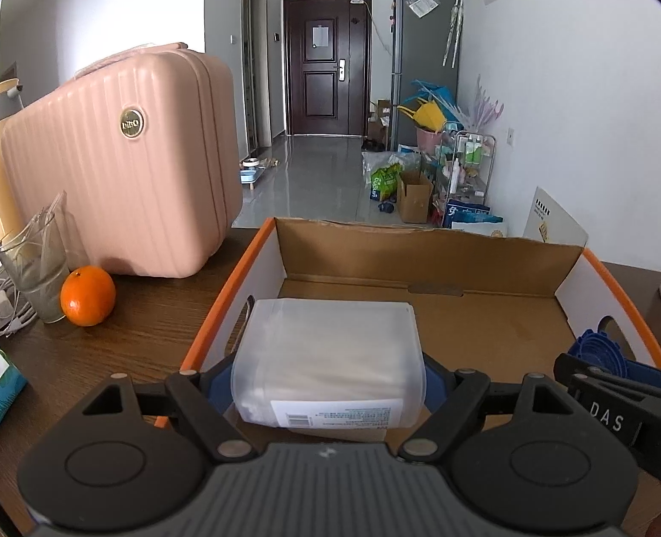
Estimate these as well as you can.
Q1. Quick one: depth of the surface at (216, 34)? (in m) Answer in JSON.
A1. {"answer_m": 1.96}

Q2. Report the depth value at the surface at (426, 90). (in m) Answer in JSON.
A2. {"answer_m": 1.91}

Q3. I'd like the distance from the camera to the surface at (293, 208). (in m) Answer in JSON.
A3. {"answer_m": 2.33}

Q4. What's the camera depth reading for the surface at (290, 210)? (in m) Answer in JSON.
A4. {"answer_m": 2.29}

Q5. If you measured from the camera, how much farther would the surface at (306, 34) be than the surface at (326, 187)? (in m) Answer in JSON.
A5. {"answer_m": 0.81}

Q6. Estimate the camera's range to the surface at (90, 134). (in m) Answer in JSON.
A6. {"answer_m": 0.21}

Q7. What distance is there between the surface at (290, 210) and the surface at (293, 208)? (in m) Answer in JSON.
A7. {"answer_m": 0.05}

